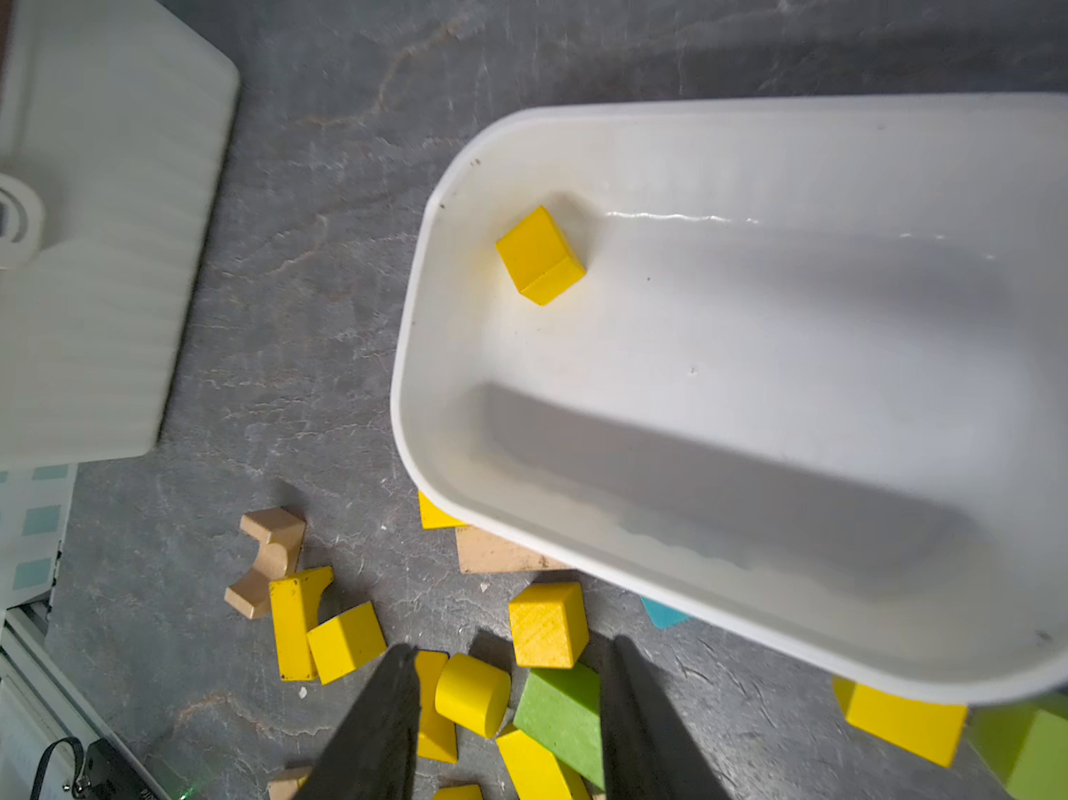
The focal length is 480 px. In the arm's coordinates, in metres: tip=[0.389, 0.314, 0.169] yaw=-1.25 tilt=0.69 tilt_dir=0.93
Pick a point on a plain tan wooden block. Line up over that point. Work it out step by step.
Plain tan wooden block: at (488, 555)
Going straight down, the gripper lands at: (609, 578)
Offset right in the image ~ -0.077 m
Offset up in the image ~ -0.008 m, after correcting for the viewing angle (in raw pixels, the point is above the landing spot)
Image right, in the arm's axes = (cos(yaw), sin(yaw)) = (cos(-1.25), sin(-1.25)) = (0.315, -0.949)
Image up, in the arm's axes = (-sin(yaw), cos(yaw)) = (0.949, 0.315)
Move = offset right * image right + offset up * image up = -0.077 * (0.315, -0.949) + (-0.008) * (0.949, 0.315) = (-0.032, 0.071) m
Goal = tip + move = (0.389, 0.314) + (-0.032, 0.071) = (0.357, 0.385) m
Length of the move = sqrt((-0.032)**2 + 0.071**2) = 0.078 m
Lined up before the move (within 0.02 m)? 0.078 >= 0.02, so no
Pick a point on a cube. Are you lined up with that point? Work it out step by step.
Cube: at (549, 629)
Going straight down, the gripper lands at: (609, 578)
Offset right in the image ~ -0.038 m
Offset up in the image ~ -0.034 m
Image right, in the arm's axes = (cos(yaw), sin(yaw)) = (cos(-1.25), sin(-1.25)) = (0.315, -0.949)
Image up, in the arm's axes = (-sin(yaw), cos(yaw)) = (0.949, 0.315)
Move = offset right * image right + offset up * image up = -0.038 * (0.315, -0.949) + (-0.034) * (0.949, 0.315) = (-0.044, 0.025) m
Goal = tip + move = (0.389, 0.314) + (-0.044, 0.025) = (0.345, 0.339) m
Length of the move = sqrt((-0.044)**2 + 0.025**2) = 0.051 m
Lined up (within 0.02 m)? 0.051 >= 0.02, so no
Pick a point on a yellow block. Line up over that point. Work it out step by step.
Yellow block: at (918, 726)
Going straight down, the gripper lands at: (609, 578)
Offset right in the image ~ 0.099 m
Offset up in the image ~ -0.045 m
Image right, in the arm's axes = (cos(yaw), sin(yaw)) = (cos(-1.25), sin(-1.25)) = (0.315, -0.949)
Image up, in the arm's axes = (-sin(yaw), cos(yaw)) = (0.949, 0.315)
Move = offset right * image right + offset up * image up = 0.099 * (0.315, -0.949) + (-0.045) * (0.949, 0.315) = (-0.012, -0.108) m
Goal = tip + move = (0.389, 0.314) + (-0.012, -0.108) = (0.377, 0.206) m
Length of the move = sqrt((-0.012)**2 + (-0.108)**2) = 0.109 m
Lined up before the move (within 0.02 m)? 0.109 >= 0.02, so no
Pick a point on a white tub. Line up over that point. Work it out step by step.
White tub: at (842, 416)
Going straight down, the gripper lands at: (609, 578)
Offset right in the image ~ 0.085 m
Offset up in the image ~ 0.058 m
Image right, in the arm's axes = (cos(yaw), sin(yaw)) = (cos(-1.25), sin(-1.25)) = (0.315, -0.949)
Image up, in the arm's axes = (-sin(yaw), cos(yaw)) = (0.949, 0.315)
Move = offset right * image right + offset up * image up = 0.085 * (0.315, -0.949) + 0.058 * (0.949, 0.315) = (0.082, -0.062) m
Goal = tip + move = (0.389, 0.314) + (0.082, -0.062) = (0.471, 0.252) m
Length of the move = sqrt(0.082**2 + (-0.062)**2) = 0.103 m
Lined up before the move (within 0.02 m)? 0.103 >= 0.02, so no
